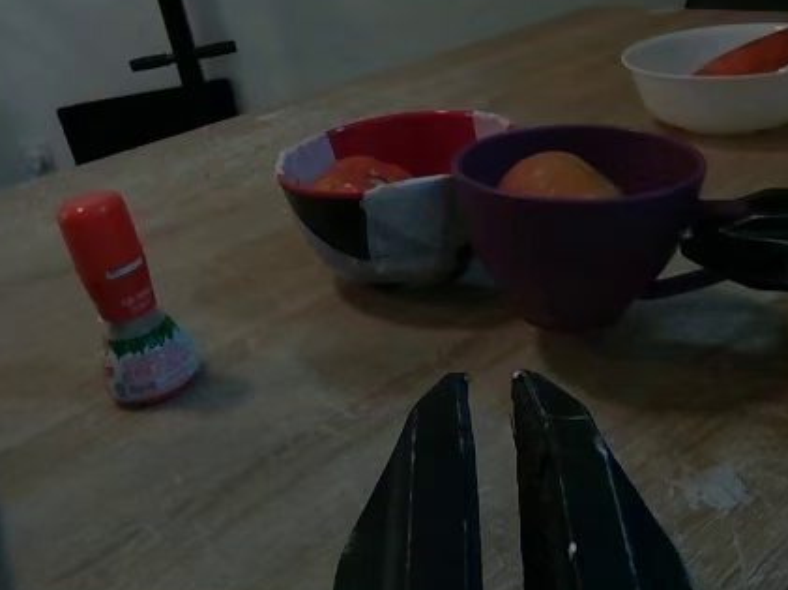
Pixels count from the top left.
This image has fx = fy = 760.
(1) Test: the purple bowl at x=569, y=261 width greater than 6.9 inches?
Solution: no
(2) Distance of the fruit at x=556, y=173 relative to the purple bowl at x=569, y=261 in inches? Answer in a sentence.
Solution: The segment joining the purple bowl at x=569, y=261 and the fruit at x=556, y=173 has a length of 1.8 inches.
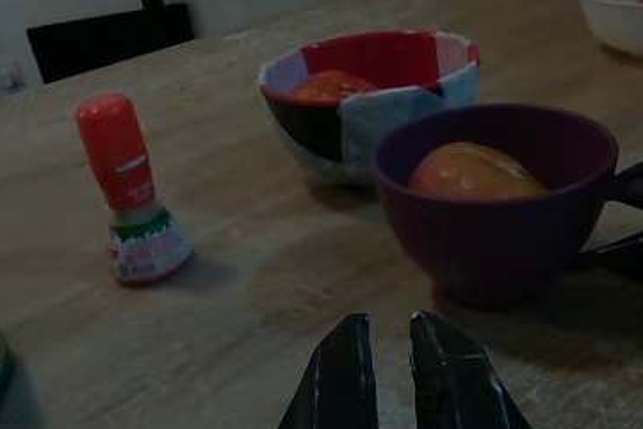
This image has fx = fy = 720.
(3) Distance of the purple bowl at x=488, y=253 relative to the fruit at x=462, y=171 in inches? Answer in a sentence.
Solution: The segment joining the fruit at x=462, y=171 and the purple bowl at x=488, y=253 has a length of 1.6 inches.
